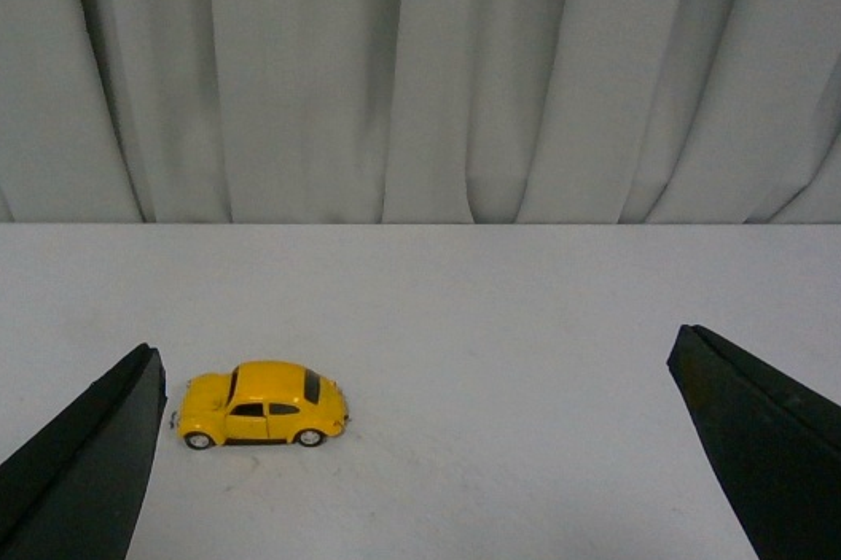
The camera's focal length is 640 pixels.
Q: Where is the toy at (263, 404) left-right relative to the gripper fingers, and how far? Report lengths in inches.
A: 2 in to the left
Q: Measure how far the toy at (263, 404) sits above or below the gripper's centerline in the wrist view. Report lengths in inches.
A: 9 in down
